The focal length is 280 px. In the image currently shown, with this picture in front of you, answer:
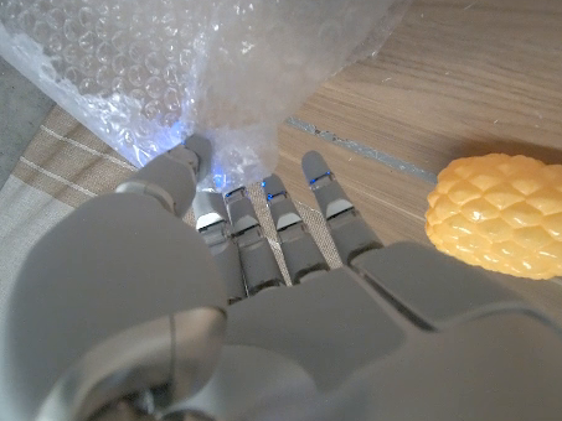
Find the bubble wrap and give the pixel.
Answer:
(220,77)

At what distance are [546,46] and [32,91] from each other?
108.9 cm

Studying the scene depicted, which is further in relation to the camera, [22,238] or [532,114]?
[22,238]

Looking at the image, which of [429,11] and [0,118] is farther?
[0,118]

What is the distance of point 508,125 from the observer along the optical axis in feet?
0.767

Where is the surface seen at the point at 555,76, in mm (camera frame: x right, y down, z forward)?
(158, -72, 193)

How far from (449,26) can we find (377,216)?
30.5 centimetres

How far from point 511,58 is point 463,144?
0.270ft

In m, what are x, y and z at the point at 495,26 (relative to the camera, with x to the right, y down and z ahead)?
(0.120, -0.097, 0.184)

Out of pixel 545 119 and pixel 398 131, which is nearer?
pixel 545 119

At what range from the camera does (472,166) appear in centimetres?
24.2

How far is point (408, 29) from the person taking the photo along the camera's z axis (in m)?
0.206

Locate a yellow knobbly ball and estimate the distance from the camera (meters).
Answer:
(515,217), 0.218 meters

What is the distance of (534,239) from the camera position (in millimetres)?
215

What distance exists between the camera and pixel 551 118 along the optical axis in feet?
0.707

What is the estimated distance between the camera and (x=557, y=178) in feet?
0.720

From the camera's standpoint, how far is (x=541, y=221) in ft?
0.697

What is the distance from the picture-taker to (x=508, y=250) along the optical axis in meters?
0.225

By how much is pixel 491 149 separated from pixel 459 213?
6.4 centimetres
